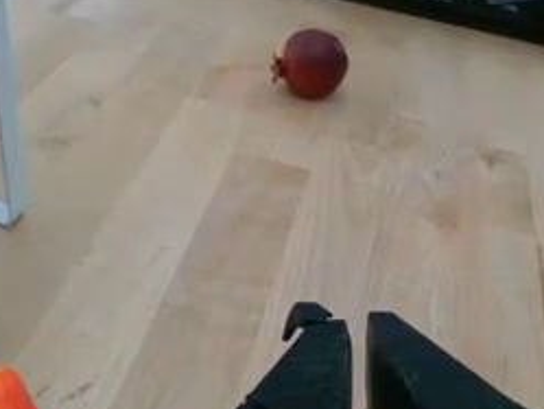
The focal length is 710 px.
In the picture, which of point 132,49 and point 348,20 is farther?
point 348,20

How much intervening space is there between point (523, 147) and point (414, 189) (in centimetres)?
11.0

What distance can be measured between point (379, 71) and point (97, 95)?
0.218 metres

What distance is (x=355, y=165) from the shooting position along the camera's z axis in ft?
1.465

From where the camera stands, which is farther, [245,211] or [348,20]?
[348,20]

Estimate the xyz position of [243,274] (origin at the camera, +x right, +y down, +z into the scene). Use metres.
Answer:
(-0.014, 0.035, 0.356)

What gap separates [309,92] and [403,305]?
196 mm

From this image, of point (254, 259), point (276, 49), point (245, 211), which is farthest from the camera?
point (276, 49)

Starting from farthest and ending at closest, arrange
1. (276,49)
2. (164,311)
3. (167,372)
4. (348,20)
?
(348,20)
(276,49)
(164,311)
(167,372)

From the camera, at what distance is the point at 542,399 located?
1.048 ft

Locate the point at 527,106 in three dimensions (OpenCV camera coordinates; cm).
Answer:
(19.9, -7.6, 54.5)

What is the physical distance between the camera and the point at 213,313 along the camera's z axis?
0.334m

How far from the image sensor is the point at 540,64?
60.8 cm

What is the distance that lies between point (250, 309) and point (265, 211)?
0.076m

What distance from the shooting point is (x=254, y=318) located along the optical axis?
33.5cm

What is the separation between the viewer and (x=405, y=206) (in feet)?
1.379

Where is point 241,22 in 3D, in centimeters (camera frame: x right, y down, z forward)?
(-2.5, -14.9, 58.7)

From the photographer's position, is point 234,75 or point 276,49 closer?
point 234,75

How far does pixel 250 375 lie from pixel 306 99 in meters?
0.247

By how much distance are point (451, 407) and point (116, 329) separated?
0.263 m

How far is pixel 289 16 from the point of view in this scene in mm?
613

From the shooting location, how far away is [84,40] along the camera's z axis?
0.525m

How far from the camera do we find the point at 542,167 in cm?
47.5
